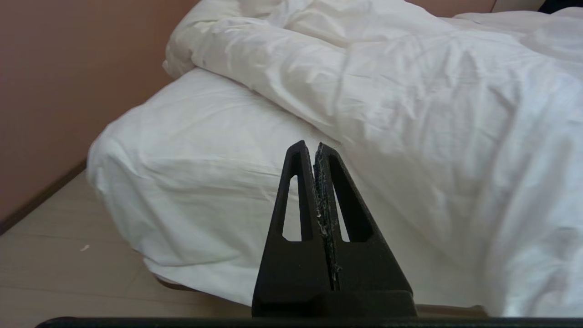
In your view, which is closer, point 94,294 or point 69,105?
point 94,294

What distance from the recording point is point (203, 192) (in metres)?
0.468

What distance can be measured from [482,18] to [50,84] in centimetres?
204.3

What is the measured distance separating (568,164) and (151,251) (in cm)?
60.1

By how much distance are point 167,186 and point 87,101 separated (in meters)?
1.239

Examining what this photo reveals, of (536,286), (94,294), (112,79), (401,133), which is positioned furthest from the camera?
(112,79)

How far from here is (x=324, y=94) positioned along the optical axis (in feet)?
1.400

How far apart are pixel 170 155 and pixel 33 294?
2.560 feet

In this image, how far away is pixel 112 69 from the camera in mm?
1526

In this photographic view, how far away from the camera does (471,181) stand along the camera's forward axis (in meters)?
0.295

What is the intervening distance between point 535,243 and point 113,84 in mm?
1809

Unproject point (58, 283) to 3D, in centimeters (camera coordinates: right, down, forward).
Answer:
(-70.3, 34.7, 87.5)

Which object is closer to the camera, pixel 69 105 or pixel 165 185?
pixel 165 185

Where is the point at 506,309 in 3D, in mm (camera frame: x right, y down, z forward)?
(180, 121, 248)

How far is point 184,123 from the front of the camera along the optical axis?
508 millimetres

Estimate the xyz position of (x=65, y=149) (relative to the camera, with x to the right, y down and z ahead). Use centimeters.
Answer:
(-99.6, -7.9, 127.4)

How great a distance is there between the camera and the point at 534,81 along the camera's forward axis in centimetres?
29.3

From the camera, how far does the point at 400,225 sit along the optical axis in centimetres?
45.0

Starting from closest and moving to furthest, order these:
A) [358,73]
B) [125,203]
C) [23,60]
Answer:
[358,73] → [125,203] → [23,60]

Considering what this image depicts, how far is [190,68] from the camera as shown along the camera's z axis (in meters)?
0.888

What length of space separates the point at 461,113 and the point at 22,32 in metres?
1.454

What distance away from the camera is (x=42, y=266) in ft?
3.030

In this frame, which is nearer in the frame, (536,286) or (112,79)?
(536,286)
